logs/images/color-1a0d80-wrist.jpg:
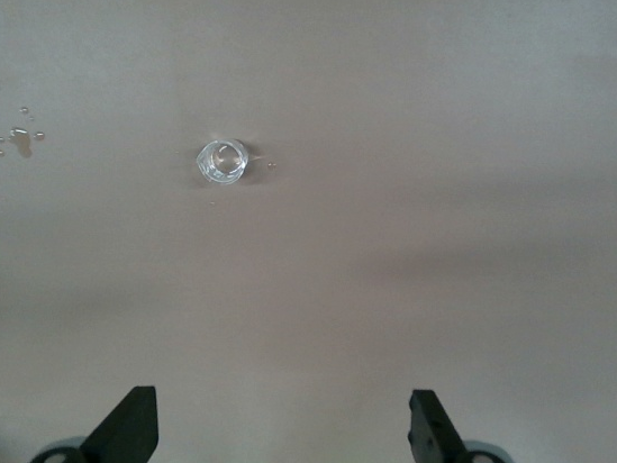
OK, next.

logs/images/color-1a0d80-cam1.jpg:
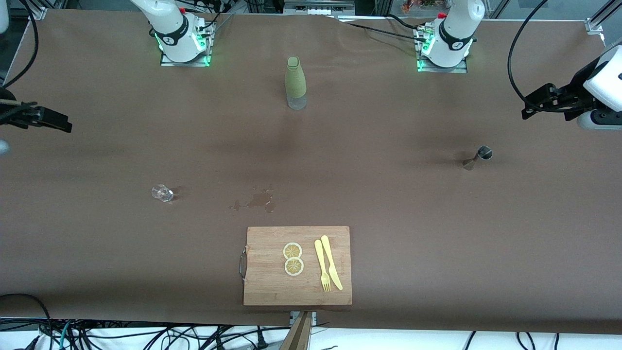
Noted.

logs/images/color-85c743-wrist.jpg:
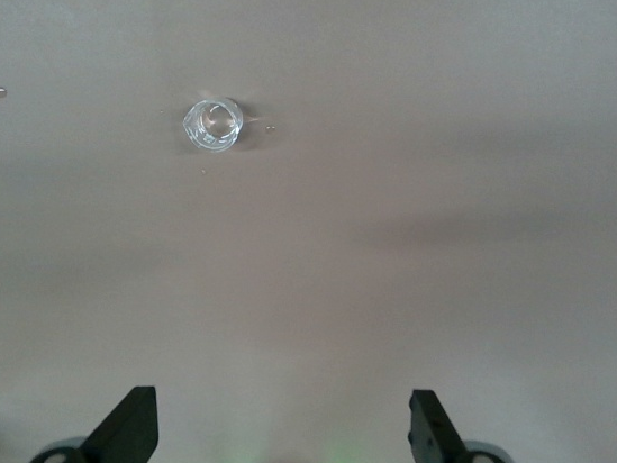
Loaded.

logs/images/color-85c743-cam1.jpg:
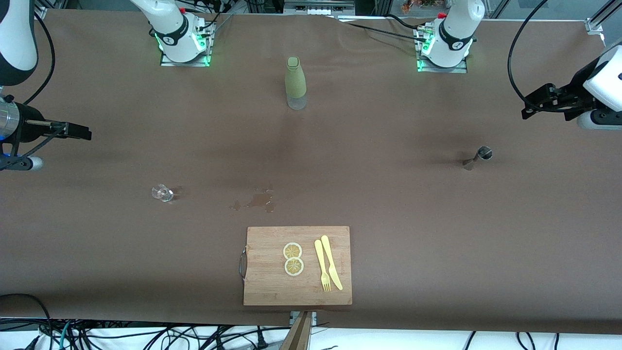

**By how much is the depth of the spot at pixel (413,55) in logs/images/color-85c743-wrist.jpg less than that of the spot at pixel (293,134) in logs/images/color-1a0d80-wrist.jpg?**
0.081 m

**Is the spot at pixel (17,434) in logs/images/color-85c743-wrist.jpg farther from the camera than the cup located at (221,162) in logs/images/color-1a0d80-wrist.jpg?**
yes

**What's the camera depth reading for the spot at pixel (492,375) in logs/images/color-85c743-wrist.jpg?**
0.607 m

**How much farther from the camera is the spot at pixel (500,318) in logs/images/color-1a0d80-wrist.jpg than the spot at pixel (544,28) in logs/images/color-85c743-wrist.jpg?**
0.165 m

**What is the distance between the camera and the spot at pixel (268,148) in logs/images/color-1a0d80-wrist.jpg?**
0.532 m

